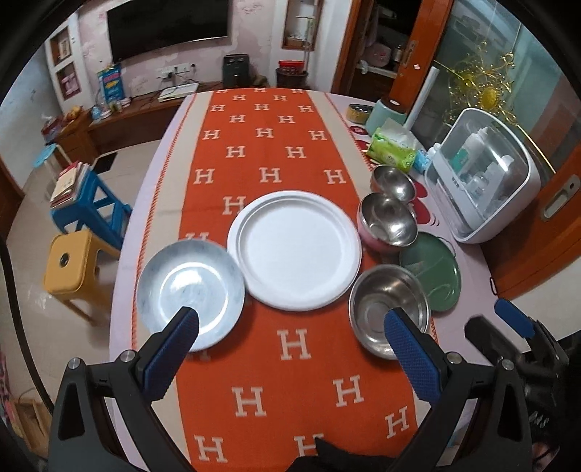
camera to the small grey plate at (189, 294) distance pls 32.7 cm.
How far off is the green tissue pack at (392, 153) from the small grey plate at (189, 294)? I get 56.8 cm.
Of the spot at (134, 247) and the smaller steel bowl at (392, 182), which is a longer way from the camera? the smaller steel bowl at (392, 182)
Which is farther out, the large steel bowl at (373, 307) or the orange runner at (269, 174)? The orange runner is further.
